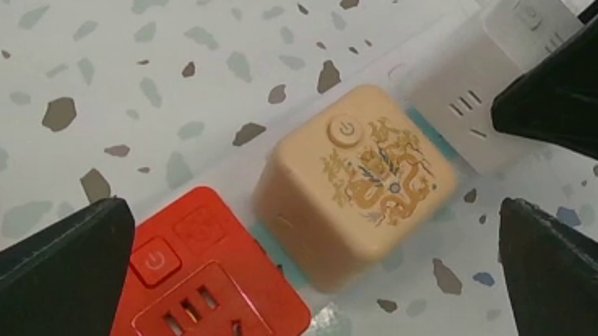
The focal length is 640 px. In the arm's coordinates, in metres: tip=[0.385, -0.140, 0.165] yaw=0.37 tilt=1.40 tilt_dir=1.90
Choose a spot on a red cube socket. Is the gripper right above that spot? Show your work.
Red cube socket: pixel (210, 312)
Going straight down, the gripper lands at: (267, 287)
Offset right in the image ≈ -0.017 m
Offset up in the image ≈ -0.008 m
Image right, in the arm's axes = (cos(yaw), sin(yaw)) = (cos(0.37), sin(0.37)) = (0.932, 0.362)
Image up, in the arm's axes = (-sin(yaw), cos(yaw)) = (-0.362, 0.932)
Move = offset right × image right + offset up × image up = -0.017 × (0.932, 0.362) + (-0.008) × (-0.362, 0.932) = (-0.013, -0.014) m
Goal = tip + move = (0.385, -0.140) + (-0.013, -0.014) = (0.372, -0.154) m
Length of the move = √((-0.013)² + (-0.014)²) = 0.019 m
Lined up (within 0.02 m)? 0.019 < 0.02, so yes
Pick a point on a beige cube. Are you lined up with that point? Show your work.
Beige cube: pixel (355, 179)
Going straight down, the gripper lands at: (267, 287)
Offset right in the image ≈ 0.029 m
Offset up in the image ≈ 0.042 m
Image right, in the arm's axes = (cos(yaw), sin(yaw)) = (cos(0.37), sin(0.37)) = (0.932, 0.362)
Image up, in the arm's axes = (-sin(yaw), cos(yaw)) = (-0.362, 0.932)
Move = offset right × image right + offset up × image up = 0.029 × (0.932, 0.362) + 0.042 × (-0.362, 0.932) = (0.012, 0.050) m
Goal = tip + move = (0.385, -0.140) + (0.012, 0.050) = (0.397, -0.090) m
Length of the move = √(0.012² + 0.050²) = 0.051 m
Lined up (within 0.02 m)? 0.051 ≥ 0.02, so no
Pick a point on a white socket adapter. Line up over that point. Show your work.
White socket adapter: pixel (520, 28)
Going straight down, the gripper lands at: (267, 287)
Offset right in the image ≈ 0.095 m
Offset up in the image ≈ 0.109 m
Image right, in the arm's axes = (cos(yaw), sin(yaw)) = (cos(0.37), sin(0.37)) = (0.932, 0.362)
Image up, in the arm's axes = (-sin(yaw), cos(yaw)) = (-0.362, 0.932)
Move = offset right × image right + offset up × image up = 0.095 × (0.932, 0.362) + 0.109 × (-0.362, 0.932) = (0.049, 0.136) m
Goal = tip + move = (0.385, -0.140) + (0.049, 0.136) = (0.434, -0.004) m
Length of the move = √(0.049² + 0.136²) = 0.145 m
Lined up before the move (within 0.02 m)? 0.145 ≥ 0.02, so no
